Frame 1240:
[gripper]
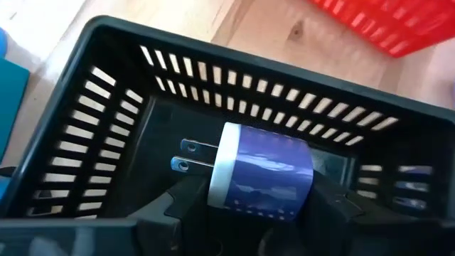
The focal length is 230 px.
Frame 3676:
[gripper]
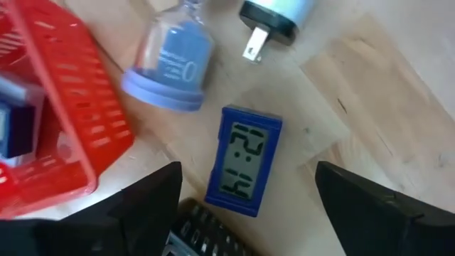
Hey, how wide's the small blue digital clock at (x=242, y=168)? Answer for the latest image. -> 0.031 m.
